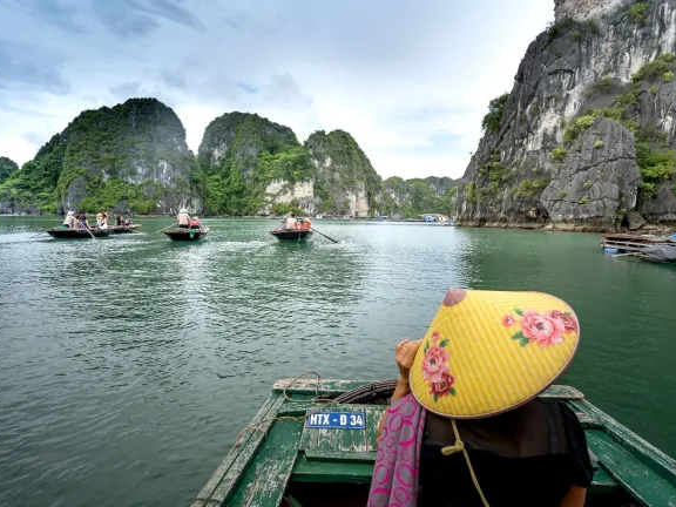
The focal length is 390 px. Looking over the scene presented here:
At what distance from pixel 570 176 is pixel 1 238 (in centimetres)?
6926

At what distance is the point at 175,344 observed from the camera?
28.2 ft

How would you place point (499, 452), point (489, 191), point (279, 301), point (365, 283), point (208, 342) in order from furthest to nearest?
point (489, 191) > point (365, 283) > point (279, 301) > point (208, 342) > point (499, 452)

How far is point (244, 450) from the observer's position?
3206 mm

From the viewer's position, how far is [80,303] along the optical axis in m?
11.8

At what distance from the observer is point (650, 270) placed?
21.4 metres

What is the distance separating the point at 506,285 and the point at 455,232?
4568cm

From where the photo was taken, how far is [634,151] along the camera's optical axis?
5481cm

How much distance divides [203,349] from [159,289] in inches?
280

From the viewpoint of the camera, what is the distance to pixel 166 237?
39.4 meters

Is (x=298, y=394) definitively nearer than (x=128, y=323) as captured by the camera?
Yes

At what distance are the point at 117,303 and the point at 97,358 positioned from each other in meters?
4.88

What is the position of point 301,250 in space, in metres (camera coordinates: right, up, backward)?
(-2.85, 0.21, -29.45)

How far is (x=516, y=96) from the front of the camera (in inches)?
3035

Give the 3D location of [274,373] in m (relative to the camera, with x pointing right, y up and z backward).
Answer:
(-1.21, -2.23, -7.26)

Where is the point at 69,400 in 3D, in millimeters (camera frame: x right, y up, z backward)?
(-4234, -2323, -5935)

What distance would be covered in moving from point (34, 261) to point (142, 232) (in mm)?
26663

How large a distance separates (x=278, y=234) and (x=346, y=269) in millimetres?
15126

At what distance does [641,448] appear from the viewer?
3.31 m

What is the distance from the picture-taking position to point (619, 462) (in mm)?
3216

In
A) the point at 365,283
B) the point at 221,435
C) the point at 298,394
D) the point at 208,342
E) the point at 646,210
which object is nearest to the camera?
the point at 298,394

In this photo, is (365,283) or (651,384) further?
(365,283)

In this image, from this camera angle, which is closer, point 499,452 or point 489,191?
point 499,452
